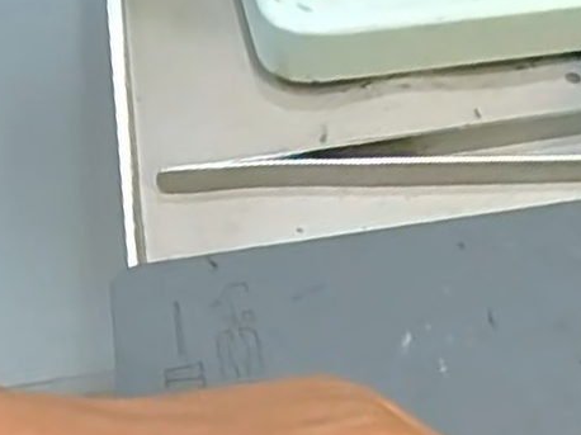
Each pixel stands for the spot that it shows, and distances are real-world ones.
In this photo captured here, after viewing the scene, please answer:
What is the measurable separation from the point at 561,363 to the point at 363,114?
0.094m

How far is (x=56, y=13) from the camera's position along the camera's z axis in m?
0.682

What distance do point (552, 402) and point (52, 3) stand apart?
0.561m

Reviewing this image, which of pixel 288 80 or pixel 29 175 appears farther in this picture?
pixel 29 175

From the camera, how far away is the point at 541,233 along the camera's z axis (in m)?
0.229

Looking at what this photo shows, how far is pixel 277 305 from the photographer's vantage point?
21.7cm

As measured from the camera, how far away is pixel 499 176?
24.5cm

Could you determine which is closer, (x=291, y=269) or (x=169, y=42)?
(x=291, y=269)

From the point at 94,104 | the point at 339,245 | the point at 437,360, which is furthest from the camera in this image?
the point at 94,104

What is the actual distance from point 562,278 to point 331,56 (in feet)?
0.293

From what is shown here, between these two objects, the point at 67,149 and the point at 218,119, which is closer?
the point at 218,119

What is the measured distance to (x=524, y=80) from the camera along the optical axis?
0.276 meters

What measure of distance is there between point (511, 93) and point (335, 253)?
84mm

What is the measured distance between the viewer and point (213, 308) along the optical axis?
0.704 feet

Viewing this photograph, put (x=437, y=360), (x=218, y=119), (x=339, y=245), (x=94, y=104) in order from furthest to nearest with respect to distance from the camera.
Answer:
(x=94, y=104) → (x=218, y=119) → (x=339, y=245) → (x=437, y=360)

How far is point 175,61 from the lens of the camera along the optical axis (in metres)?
0.280

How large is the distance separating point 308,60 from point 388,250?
0.215ft

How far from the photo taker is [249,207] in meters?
0.242

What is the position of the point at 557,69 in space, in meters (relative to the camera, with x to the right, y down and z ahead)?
(0.081, -0.045, 0.279)

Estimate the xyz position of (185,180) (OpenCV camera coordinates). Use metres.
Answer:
(-0.027, -0.010, 0.242)

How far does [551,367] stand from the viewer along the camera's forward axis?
0.675ft

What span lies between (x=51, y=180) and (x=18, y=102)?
0.077 m

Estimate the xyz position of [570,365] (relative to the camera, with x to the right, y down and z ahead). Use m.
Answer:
(0.062, 0.033, 0.206)
